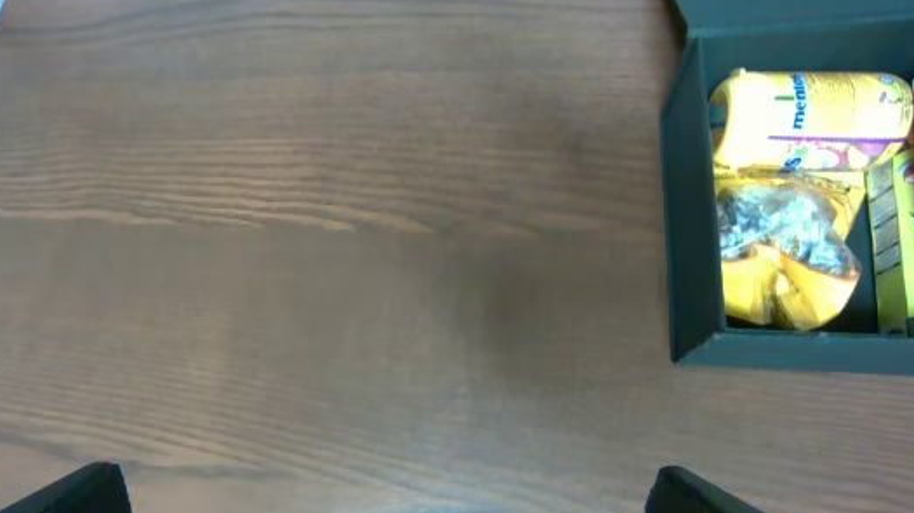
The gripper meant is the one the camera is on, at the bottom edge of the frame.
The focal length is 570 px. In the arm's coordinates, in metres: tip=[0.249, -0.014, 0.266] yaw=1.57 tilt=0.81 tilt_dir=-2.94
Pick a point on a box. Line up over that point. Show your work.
Box: at (812, 26)
Going straight down, the gripper lands at: (471, 493)
Gap right in the image ≈ 0.207 m
Gap up in the image ≈ 0.247 m
Image right, in the arm's axes = (cos(yaw), sin(yaw)) = (cos(1.57), sin(1.57)) = (0.001, 1.000)
Image up, in the arm's axes = (-sin(yaw), cos(yaw)) = (-1.000, 0.001)
Move = gap right × image right + gap up × image up = 0.207 × (0.001, 1.000) + 0.247 × (-1.000, 0.001) = (-0.247, 0.207) m
Goal = tip + move = (0.249, -0.014) + (-0.247, 0.207) = (0.002, 0.193) m
Length of the move = √((-0.247)² + 0.207²) = 0.322 m
Lined up already (within 0.02 m)? 0.322 ≥ 0.02, so no
